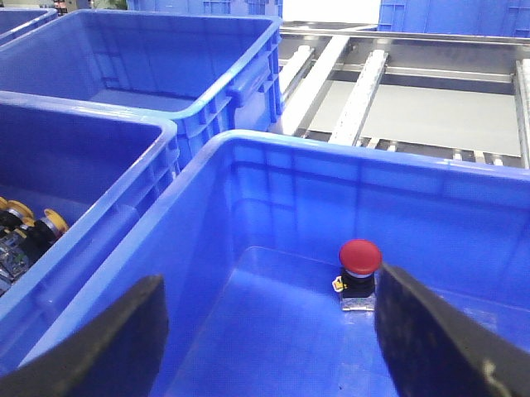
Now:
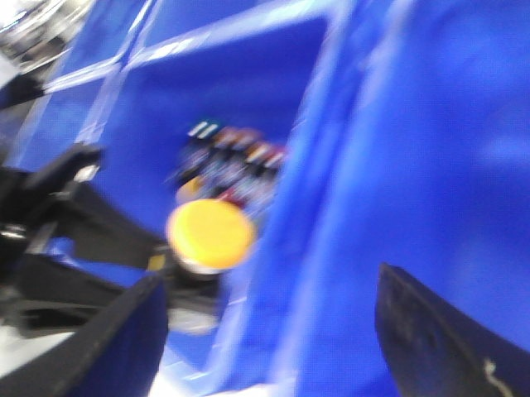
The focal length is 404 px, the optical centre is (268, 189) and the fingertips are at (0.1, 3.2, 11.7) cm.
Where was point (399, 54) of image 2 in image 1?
[195, 177]
